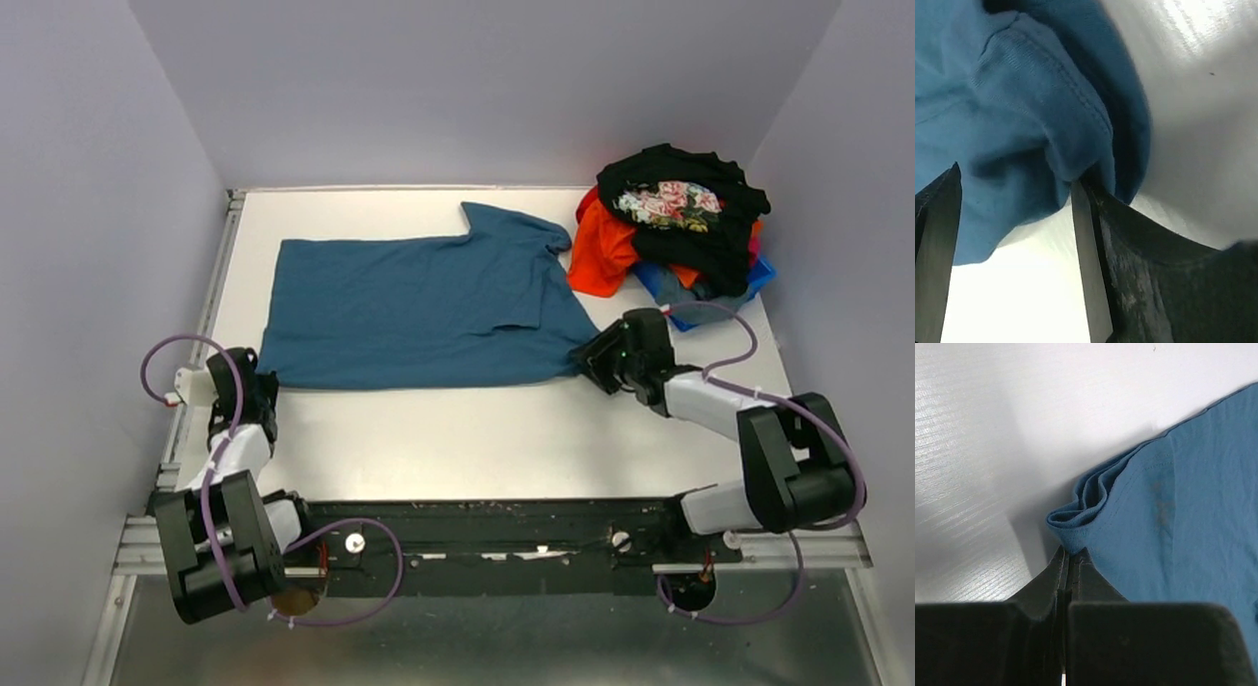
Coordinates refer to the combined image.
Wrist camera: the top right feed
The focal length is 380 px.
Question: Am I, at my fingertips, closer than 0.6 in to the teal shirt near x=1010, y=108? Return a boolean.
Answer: false

